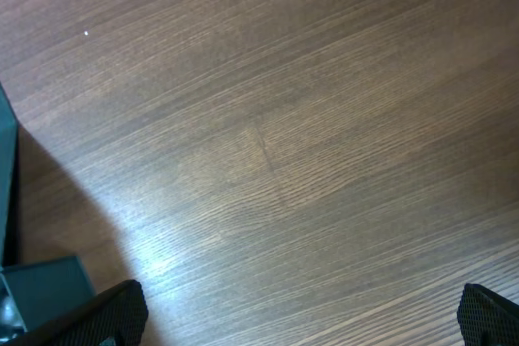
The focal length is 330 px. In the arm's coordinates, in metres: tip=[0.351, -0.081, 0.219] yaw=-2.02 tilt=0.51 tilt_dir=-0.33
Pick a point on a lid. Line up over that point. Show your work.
Lid: at (2, 154)
Where the gripper would land: (318, 231)
Gap right in the picture: about -0.335 m
Gap up in the picture: about 0.076 m
Picture right, in the arm's axes = (cos(yaw), sin(yaw)) = (cos(-2.02), sin(-2.02)) = (-0.434, -0.901)
Picture up, in the arm's axes = (-sin(yaw), cos(yaw)) = (0.901, -0.434)
Move = gap right * picture right + gap up * picture up = -0.335 * (-0.434, -0.901) + 0.076 * (0.901, -0.434) = (0.214, 0.269) m
New position = tip + move = (0.351, -0.081) + (0.214, 0.269) = (0.565, 0.188) m
Distance to move = sqrt(0.214^2 + 0.269^2) = 0.344 m
Lined up to begin with (within 0.02 m)? 0.344 >= 0.02, so no
